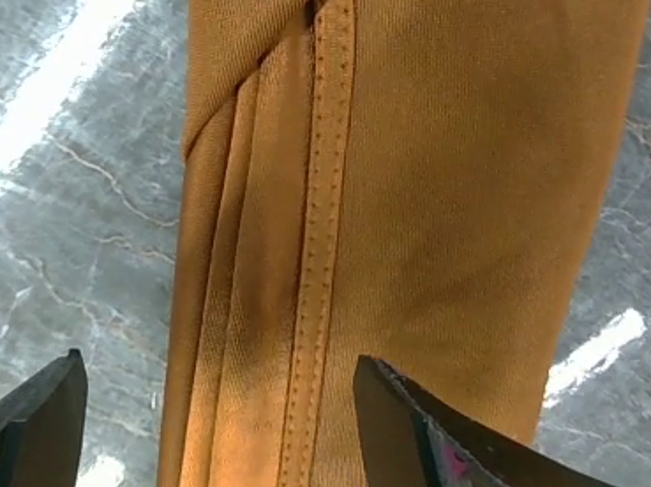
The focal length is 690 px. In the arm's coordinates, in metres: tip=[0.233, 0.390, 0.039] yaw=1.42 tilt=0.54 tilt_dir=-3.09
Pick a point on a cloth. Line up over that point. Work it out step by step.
Cloth: pixel (417, 20)
Going straight down, the gripper lands at: (226, 348)
Offset right in the image ≈ 0.039 m
Offset up in the image ≈ 0.072 m
Image right, in the arm's axes = (cos(yaw), sin(yaw)) = (cos(1.42), sin(1.42)) = (0.150, 0.989)
Image up, in the arm's axes = (-sin(yaw), cos(yaw)) = (-0.989, 0.150)
Move = offset right × image right + offset up × image up = 0.039 × (0.150, 0.989) + 0.072 × (-0.989, 0.150) = (-0.065, 0.049) m
New position = tip + move = (0.233, 0.390) + (-0.065, 0.049) = (0.168, 0.439) m
Length of the move = √((-0.065)² + 0.049²) = 0.081 m
Lined up to begin with (within 0.02 m)? 0.081 ≥ 0.02, so no
